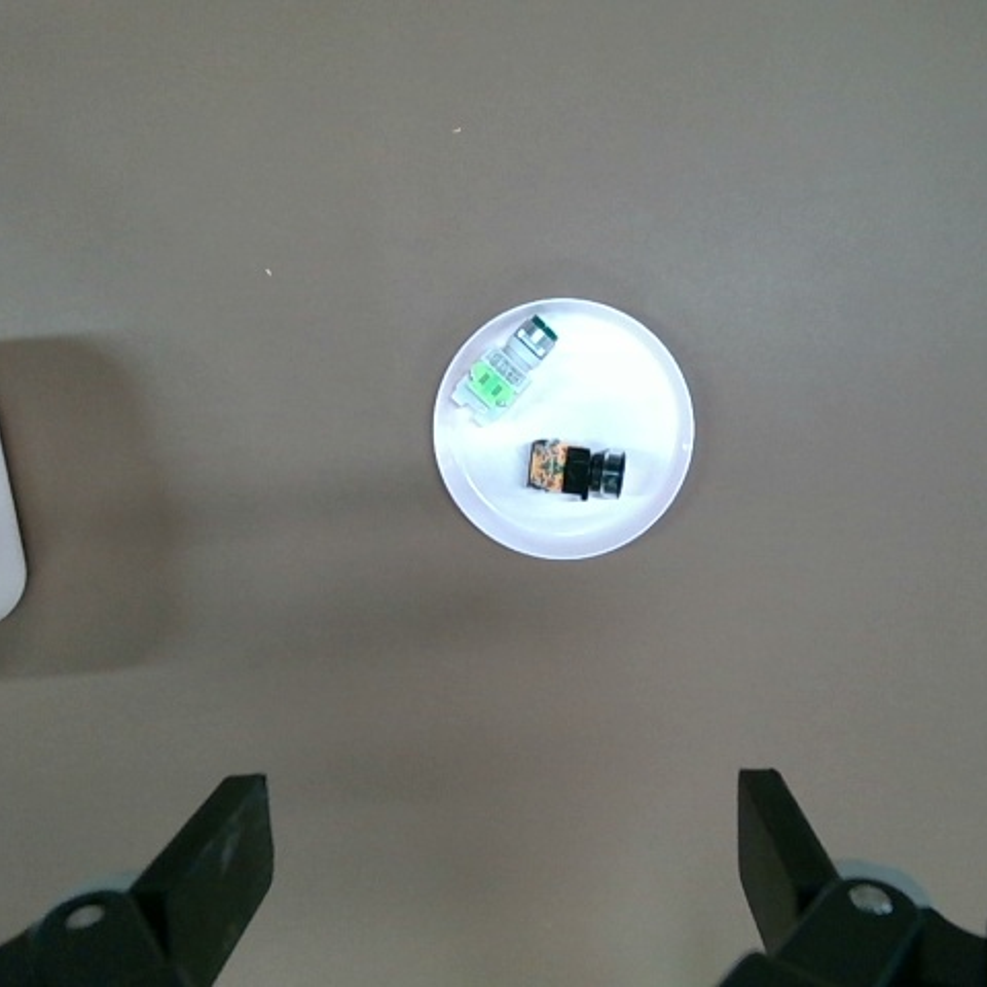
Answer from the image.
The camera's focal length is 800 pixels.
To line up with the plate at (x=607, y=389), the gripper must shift right.
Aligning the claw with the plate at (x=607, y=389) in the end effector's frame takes 0.052 m to the right and 0.088 m up.
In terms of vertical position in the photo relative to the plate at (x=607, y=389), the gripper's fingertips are further down.
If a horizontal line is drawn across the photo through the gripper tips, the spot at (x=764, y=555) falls above it.
